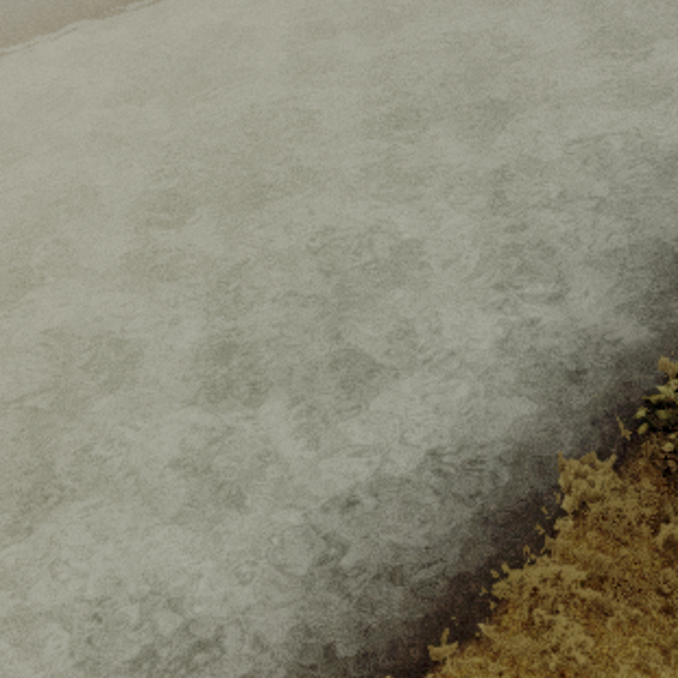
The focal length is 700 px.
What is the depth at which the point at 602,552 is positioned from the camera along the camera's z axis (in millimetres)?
8389

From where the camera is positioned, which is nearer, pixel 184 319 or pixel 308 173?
pixel 184 319

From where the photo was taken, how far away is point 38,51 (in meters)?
20.5

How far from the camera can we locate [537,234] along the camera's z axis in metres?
12.3

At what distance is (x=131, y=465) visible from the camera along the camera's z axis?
399 inches

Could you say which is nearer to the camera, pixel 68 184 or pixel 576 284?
pixel 576 284

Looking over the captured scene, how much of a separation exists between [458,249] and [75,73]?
520 inches

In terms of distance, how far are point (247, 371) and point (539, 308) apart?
460cm

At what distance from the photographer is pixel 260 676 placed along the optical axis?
25.9ft

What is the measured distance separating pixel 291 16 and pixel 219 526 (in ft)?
49.9

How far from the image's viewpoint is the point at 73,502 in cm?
982

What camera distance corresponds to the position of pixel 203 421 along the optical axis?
1052 cm

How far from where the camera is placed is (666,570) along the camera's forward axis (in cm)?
793

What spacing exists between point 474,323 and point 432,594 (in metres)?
4.39

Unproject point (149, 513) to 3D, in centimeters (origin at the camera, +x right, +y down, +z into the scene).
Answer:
(-270, 247, 956)

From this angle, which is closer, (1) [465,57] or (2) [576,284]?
(2) [576,284]

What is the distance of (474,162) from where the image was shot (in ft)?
45.4

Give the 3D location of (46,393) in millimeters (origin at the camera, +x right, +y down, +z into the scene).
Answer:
(-4978, 932, 11278)

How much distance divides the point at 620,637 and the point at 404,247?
22.9 feet

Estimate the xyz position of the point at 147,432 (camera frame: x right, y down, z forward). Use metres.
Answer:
(-3.00, 1.46, 10.50)

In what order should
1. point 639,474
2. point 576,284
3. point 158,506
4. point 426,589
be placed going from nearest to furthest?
point 426,589 → point 639,474 → point 158,506 → point 576,284

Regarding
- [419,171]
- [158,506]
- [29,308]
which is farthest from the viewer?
[419,171]

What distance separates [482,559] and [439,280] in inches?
193
